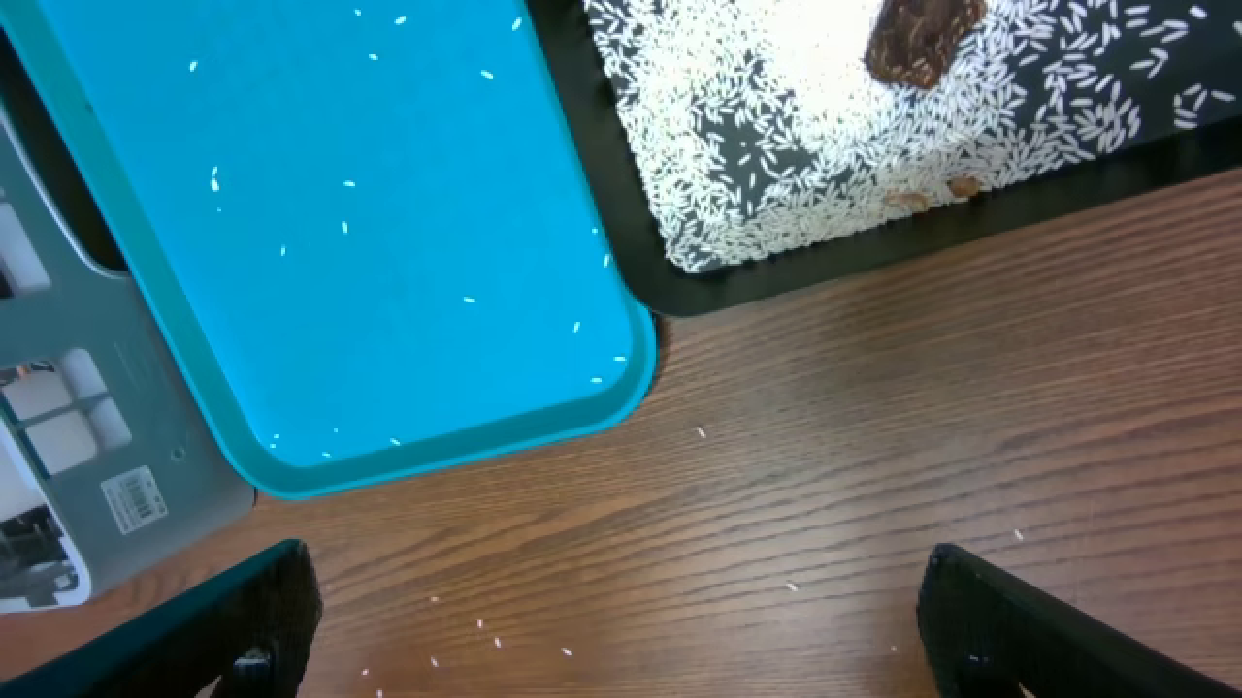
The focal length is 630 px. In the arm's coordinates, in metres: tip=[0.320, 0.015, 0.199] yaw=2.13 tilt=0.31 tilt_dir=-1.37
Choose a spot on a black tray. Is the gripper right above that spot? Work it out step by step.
Black tray: at (1188, 156)
Where the gripper would land: (745, 296)
Gap right in the image ≈ 0.145 m
Gap up in the image ≈ 0.059 m
Image right, in the arm's axes = (cos(yaw), sin(yaw)) = (cos(2.13), sin(2.13)) = (-0.531, 0.848)
Image up, in the arm's axes = (-sin(yaw), cos(yaw)) = (-0.848, -0.531)
Move = gap right * image right + gap up * image up = 0.145 * (-0.531, 0.848) + 0.059 * (-0.848, -0.531) = (-0.127, 0.092) m
New position = tip + move = (0.320, 0.015) + (-0.127, 0.092) = (0.193, 0.107) m
Length of the move = sqrt((-0.127)^2 + 0.092^2) = 0.157 m
Lined up (within 0.02 m)? 0.157 >= 0.02, so no
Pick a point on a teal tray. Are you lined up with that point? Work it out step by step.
Teal tray: at (321, 146)
Where the gripper would land: (745, 296)
Gap right in the image ≈ -0.220 m
Gap up in the image ≈ 0.059 m
Image right, in the arm's axes = (cos(yaw), sin(yaw)) = (cos(2.13), sin(2.13)) = (-0.531, 0.848)
Image up, in the arm's axes = (-sin(yaw), cos(yaw)) = (-0.848, -0.531)
Move = gap right * image right + gap up * image up = -0.220 * (-0.531, 0.848) + 0.059 * (-0.848, -0.531) = (0.067, -0.218) m
New position = tip + move = (0.320, 0.015) + (0.067, -0.218) = (0.387, -0.203) m
Length of the move = sqrt(0.067^2 + (-0.218)^2) = 0.228 m
Lined up (within 0.02 m)? 0.228 >= 0.02, so no
